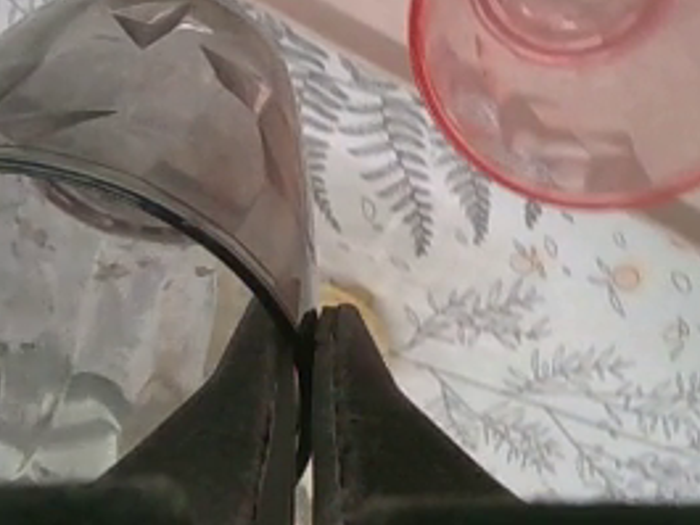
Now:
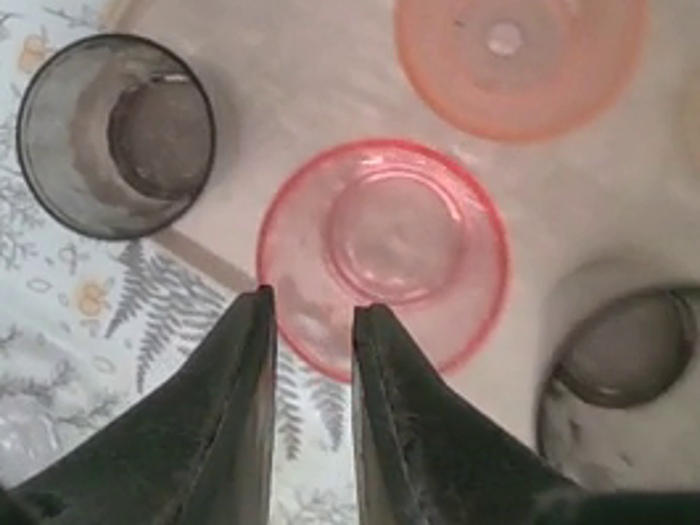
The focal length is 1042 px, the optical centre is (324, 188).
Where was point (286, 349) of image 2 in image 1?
[413, 118]
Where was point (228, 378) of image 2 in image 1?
on the gripper
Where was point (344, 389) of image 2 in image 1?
[492, 166]
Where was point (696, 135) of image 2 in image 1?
out of view
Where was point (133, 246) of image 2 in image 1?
out of view
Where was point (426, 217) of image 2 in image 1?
out of view
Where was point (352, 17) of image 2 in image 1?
out of view
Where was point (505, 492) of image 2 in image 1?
on the gripper
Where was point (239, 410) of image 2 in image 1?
on the gripper
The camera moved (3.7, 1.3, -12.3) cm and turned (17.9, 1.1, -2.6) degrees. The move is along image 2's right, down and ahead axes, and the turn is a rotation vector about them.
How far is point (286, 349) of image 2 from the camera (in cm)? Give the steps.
Same point in image 1: (413, 118)
Lens distortion: small
Without the rotation = (413, 118) rotated by (-17.9, -1.1, 2.6) degrees = (391, 452)
Shift in x = 391 - 286 = 105 px
Pixels from centre = 391 - 324 = 67 px
Depth = (focal length · move right - pixels from centre · move ahead) / shift = (1042 · 3.7 - 67 · (-12.3)) / 105 = (3855.4 - (-824.1)) / 105 = 4679.5 / 105 = 44.6 cm
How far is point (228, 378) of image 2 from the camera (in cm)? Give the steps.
Same point in image 1: it moves with the camera, so can't triangulate
Depth ≈ 10.8 cm
